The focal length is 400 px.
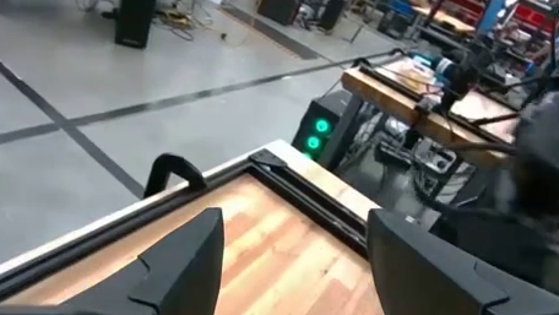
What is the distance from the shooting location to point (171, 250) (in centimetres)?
7.7

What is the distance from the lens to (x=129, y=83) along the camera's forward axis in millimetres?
2756

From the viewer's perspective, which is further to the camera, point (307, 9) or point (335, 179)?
point (307, 9)

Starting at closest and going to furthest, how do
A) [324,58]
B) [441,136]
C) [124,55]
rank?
1. [441,136]
2. [124,55]
3. [324,58]

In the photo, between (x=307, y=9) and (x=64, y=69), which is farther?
(x=307, y=9)

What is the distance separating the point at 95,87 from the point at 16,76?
443 mm

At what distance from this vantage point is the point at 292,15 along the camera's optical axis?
5.550 metres

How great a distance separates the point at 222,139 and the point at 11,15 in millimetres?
1950

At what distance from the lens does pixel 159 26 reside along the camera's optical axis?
155.67 inches

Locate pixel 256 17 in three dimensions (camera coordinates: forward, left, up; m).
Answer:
(5.576, 0.327, 1.962)

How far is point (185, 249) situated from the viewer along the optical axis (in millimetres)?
77

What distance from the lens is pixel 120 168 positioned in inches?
78.07

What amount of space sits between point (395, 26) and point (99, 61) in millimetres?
4057

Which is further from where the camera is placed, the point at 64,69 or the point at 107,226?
the point at 64,69

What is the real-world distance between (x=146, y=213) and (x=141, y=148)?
1.737 m

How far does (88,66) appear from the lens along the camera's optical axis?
8.958ft

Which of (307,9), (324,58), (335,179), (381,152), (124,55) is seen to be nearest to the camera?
(335,179)

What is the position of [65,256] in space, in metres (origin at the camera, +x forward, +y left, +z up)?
(0.455, 0.253, -0.117)

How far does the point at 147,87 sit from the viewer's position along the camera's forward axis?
9.269ft

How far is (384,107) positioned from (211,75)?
2092 millimetres

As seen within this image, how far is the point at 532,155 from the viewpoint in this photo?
29.8 centimetres

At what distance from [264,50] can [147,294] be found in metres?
4.667

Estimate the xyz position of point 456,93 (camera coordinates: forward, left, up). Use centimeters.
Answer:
(162.9, -71.3, 25.7)
